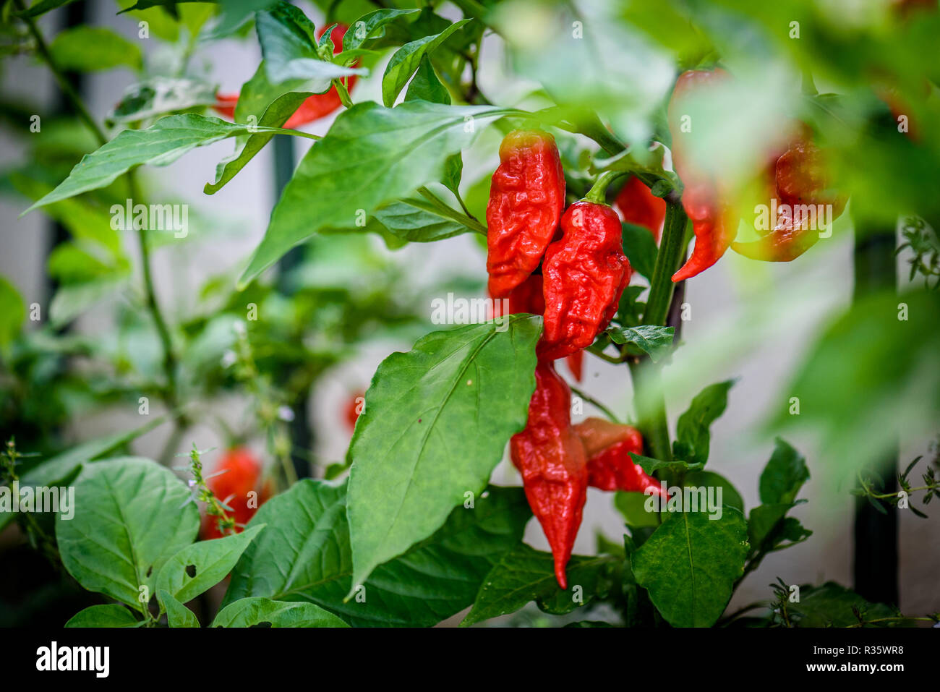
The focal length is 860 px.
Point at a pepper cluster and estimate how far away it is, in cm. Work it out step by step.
Location: (565, 334)
Opposite edges: (535, 131), (565, 586)
Size in pixels = sqrt((565 - 535)^2 + (586 - 131)^2) = 456 px
True size: about 12.4 cm
Distance from the camera = focal length * true size / size in pixels = 860 * 12.4 / 456 = 23.4 cm
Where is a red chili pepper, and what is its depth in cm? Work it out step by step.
Location: (553, 466)
Opposite edges: (544, 362), (564, 588)
Size in pixels = sqrt((564 - 544)^2 + (588 - 362)^2) = 227 px
True size: about 6.7 cm
Distance from the camera = focal length * true size / size in pixels = 860 * 6.7 / 227 = 25.4 cm
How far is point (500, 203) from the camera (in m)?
0.234
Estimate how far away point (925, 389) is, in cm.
12.8
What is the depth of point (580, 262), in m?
0.223
